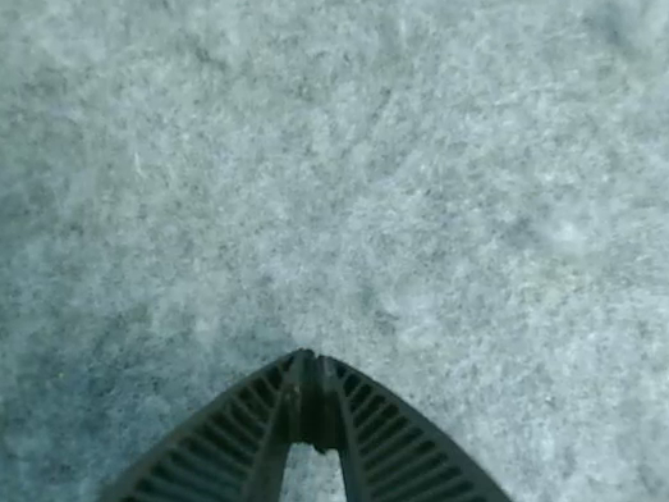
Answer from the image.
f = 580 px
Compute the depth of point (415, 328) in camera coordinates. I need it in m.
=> The depth is 0.136 meters.
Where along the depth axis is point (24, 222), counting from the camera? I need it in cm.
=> Somewhere near 14.7 centimeters.
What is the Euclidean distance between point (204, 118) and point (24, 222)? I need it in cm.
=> That's roughly 5.1 centimeters.
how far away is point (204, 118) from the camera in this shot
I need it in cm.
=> Looks like 14.9 centimeters.
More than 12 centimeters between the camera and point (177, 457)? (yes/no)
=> No
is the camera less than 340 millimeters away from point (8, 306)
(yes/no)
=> Yes
